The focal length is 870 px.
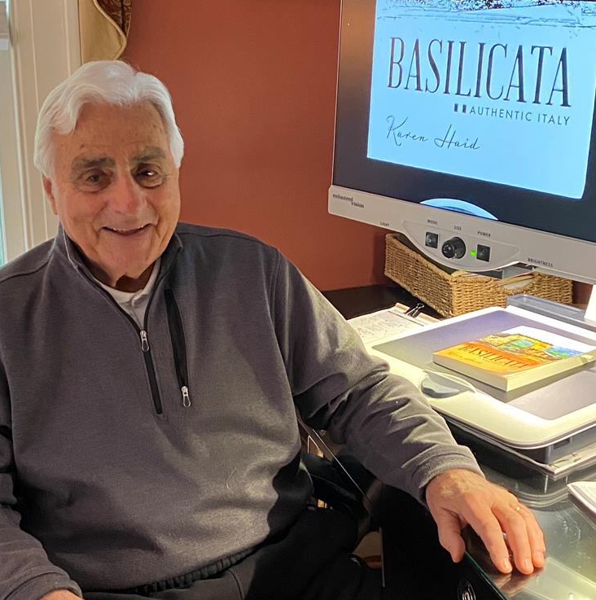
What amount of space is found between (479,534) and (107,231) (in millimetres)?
714

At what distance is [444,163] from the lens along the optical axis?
5.33 feet

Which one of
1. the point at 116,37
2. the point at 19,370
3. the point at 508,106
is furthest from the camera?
the point at 116,37

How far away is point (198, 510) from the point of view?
1317mm

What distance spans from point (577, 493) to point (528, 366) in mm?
277

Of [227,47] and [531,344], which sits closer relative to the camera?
[531,344]

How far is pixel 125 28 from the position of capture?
200 cm

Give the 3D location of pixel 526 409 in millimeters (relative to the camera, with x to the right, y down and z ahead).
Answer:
(360, 173, 1371)

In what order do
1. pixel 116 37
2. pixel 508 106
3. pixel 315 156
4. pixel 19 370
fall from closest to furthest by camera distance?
pixel 19 370
pixel 508 106
pixel 116 37
pixel 315 156

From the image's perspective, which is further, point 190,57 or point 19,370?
point 190,57

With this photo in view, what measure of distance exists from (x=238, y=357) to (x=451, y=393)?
361 millimetres

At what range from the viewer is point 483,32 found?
1.50 m

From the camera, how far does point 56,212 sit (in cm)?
140

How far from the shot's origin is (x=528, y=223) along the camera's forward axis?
1.50m

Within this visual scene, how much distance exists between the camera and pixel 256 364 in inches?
55.5

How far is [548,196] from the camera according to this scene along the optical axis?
1466mm

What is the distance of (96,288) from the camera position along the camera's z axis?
1.34 m

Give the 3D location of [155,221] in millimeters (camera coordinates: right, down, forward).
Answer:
(-229, -126, 1394)

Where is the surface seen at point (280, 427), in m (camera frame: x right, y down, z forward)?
(-0.03, 0.21, 1.42)

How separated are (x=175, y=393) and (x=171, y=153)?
1.29 feet

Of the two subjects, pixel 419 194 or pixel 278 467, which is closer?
pixel 278 467

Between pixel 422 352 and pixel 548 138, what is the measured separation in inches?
17.3

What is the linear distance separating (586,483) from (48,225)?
1425 millimetres
